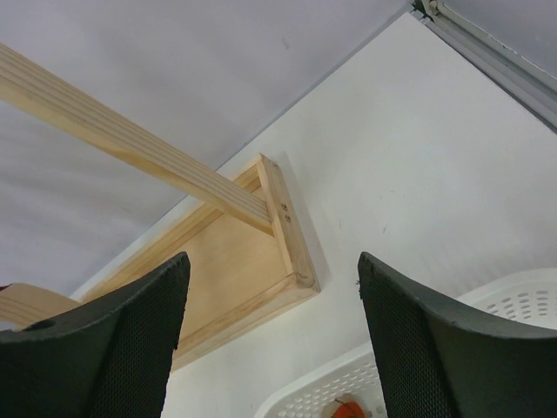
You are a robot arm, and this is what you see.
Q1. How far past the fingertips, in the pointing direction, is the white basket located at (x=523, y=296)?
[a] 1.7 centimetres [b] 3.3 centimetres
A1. [b]

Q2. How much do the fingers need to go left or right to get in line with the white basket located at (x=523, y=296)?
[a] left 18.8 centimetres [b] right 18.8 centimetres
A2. [b]

